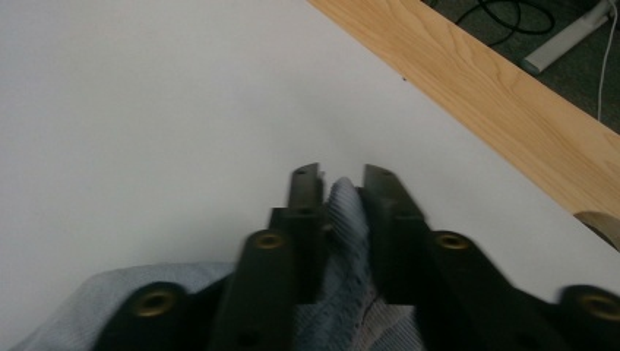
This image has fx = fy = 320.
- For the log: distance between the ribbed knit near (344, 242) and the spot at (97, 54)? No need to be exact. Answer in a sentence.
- Measured in 3D, the distance from the ribbed knit near (344, 242) to the spot at (97, 54) is 21 centimeters.
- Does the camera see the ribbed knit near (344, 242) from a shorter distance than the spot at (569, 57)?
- Yes
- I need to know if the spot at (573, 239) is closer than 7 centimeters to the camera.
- No
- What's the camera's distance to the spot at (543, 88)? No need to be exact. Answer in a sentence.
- The spot at (543, 88) lies at roughly 24 centimeters from the camera.
